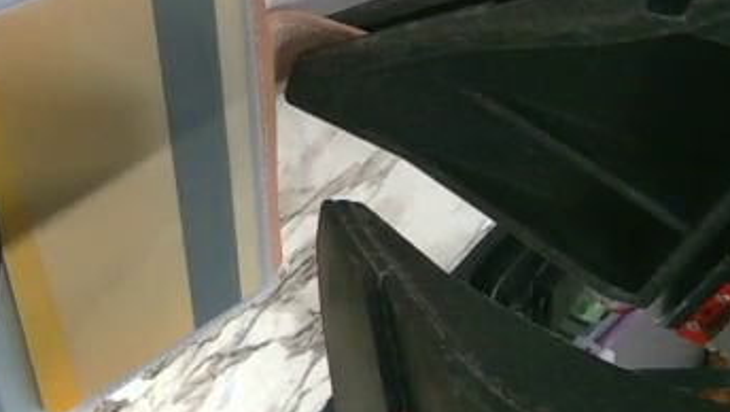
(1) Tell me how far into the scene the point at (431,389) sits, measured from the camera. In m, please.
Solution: 0.08 metres.
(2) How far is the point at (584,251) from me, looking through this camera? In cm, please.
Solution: 19 centimetres.
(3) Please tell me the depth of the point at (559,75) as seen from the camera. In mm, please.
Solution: 166 millimetres.
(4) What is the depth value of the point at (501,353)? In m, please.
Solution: 0.09 metres.
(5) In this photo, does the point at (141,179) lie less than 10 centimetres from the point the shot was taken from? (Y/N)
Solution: N.
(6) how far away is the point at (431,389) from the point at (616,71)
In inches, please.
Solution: 4 inches.
